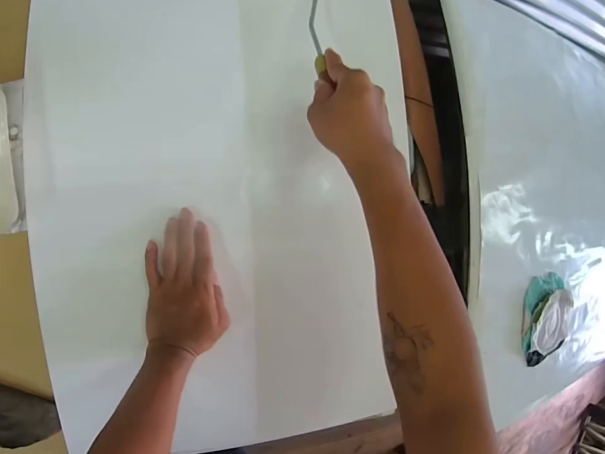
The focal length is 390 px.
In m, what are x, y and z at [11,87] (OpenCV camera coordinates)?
(-0.340, -0.176, 0.352)

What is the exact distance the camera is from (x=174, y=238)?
43.6 centimetres

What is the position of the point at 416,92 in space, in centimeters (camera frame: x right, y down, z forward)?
(18.9, -21.2, 58.5)

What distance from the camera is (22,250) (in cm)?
37.5

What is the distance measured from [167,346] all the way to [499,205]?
541 millimetres

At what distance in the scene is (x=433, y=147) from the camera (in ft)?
2.022

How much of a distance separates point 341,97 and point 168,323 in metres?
0.304

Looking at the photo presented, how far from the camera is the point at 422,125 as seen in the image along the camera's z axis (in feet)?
1.968

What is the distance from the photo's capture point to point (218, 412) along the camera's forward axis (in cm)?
49.3

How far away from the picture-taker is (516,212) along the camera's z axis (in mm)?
614

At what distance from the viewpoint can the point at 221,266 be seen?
1.568 ft

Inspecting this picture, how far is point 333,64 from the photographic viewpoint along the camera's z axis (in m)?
0.393

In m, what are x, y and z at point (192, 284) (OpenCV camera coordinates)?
(-0.123, 0.065, 0.428)

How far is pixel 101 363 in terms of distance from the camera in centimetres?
41.5
